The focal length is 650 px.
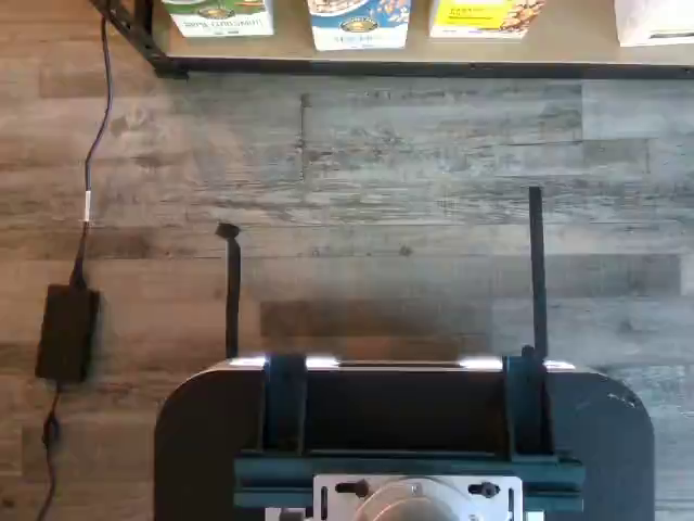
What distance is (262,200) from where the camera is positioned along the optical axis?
3.258 feet

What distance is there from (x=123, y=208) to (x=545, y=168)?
64.2 centimetres

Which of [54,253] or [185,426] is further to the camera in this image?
[54,253]

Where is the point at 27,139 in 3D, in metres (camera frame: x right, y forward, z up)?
(-0.501, 1.003, 0.202)

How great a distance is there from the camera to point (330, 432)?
0.661 m

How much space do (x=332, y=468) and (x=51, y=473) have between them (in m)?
0.613

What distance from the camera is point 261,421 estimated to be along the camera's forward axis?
642mm

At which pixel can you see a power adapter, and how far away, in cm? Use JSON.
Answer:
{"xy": [68, 332], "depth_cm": 98.0}

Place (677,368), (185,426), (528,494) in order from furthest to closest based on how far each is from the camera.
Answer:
(677,368), (185,426), (528,494)

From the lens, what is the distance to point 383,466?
0.575 meters

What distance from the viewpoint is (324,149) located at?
99.2 centimetres

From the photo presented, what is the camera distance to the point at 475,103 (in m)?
0.989

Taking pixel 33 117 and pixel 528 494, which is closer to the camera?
pixel 528 494

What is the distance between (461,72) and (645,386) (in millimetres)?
537

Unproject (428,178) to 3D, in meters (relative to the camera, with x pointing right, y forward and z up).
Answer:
(0.110, 0.988, 0.142)

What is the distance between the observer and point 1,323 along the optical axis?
1.001 m

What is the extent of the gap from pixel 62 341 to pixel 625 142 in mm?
890

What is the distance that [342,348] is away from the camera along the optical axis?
98.7 centimetres
